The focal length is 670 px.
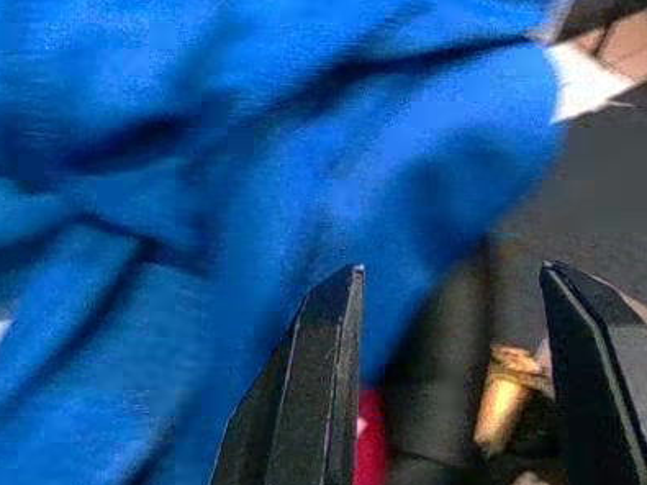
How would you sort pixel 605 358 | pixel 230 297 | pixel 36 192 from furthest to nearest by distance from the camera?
pixel 36 192
pixel 230 297
pixel 605 358

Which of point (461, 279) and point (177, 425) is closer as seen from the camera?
point (177, 425)

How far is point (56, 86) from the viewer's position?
0.479ft

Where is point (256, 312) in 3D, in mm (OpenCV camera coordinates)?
(-13, 14, 137)

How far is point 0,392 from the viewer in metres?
0.14

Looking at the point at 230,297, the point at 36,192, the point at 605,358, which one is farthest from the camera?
the point at 36,192

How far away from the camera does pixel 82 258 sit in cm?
15.8

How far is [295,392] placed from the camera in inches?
3.11

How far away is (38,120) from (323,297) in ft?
0.29

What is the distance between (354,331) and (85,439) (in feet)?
0.23

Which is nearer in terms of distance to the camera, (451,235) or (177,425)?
(177,425)

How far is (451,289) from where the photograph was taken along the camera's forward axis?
0.18 metres

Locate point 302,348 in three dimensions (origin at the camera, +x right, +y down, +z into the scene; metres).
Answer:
(-0.003, 0.013, 0.085)

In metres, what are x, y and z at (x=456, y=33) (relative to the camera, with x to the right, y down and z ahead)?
(0.033, -0.052, 0.159)

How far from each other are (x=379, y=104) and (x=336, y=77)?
0.01 m

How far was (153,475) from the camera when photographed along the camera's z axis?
13.9 cm

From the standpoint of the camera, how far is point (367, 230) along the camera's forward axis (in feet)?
0.49

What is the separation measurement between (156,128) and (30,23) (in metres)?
0.03

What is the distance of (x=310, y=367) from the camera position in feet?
0.27

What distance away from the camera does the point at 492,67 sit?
16.4 centimetres

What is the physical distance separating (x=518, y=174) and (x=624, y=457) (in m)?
0.11

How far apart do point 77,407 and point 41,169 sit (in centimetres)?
5.7

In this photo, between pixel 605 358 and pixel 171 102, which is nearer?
pixel 605 358
